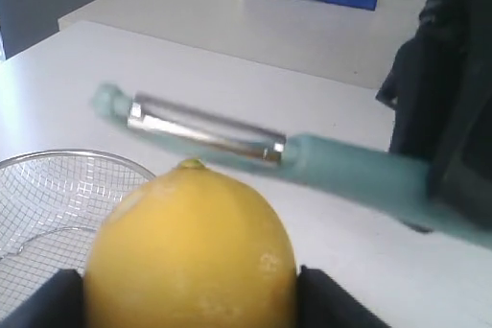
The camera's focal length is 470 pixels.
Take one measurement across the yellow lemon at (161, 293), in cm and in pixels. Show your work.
Physical size ~ 4.9 cm
Edge pixels: (84, 293), (295, 293)
Size in pixels = 295 - 84 = 211 px
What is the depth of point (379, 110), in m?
0.643
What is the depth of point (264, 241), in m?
0.107
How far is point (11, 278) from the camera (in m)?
0.390
